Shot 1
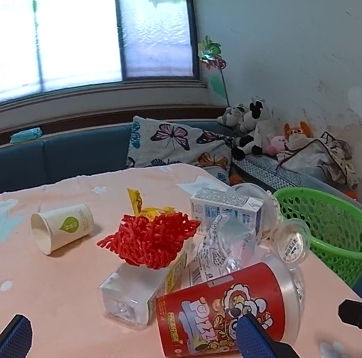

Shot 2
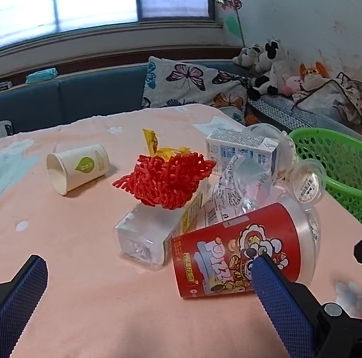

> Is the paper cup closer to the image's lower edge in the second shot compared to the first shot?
no
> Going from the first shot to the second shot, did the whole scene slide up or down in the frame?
up
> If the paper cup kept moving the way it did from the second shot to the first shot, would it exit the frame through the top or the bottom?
the bottom
